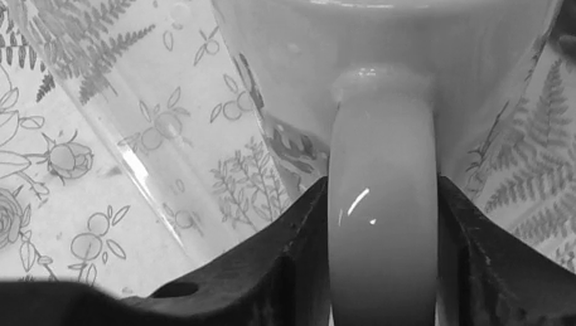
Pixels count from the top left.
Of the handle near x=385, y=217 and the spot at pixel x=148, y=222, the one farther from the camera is the spot at pixel x=148, y=222.
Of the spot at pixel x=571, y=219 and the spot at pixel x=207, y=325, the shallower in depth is the spot at pixel x=207, y=325.
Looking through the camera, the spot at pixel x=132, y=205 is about 25.4 cm away.
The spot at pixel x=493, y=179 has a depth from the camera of 23.7 cm.
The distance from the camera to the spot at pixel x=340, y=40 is 9.9 cm.
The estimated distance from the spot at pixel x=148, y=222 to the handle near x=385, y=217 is 17.8 cm.
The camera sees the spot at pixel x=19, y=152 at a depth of 26.3 cm.
